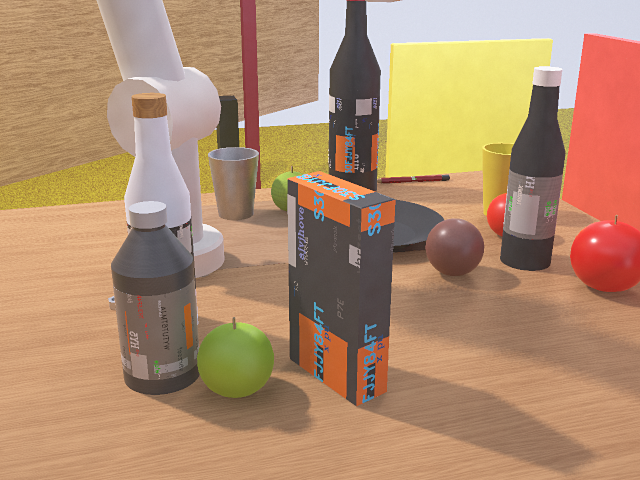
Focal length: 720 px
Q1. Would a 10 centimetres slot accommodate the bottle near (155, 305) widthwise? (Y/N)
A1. Y

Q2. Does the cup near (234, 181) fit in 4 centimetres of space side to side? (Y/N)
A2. N

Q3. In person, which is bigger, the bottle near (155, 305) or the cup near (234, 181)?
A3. The bottle, in real size.

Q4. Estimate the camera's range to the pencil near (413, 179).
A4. I'd say 117.0 centimetres.

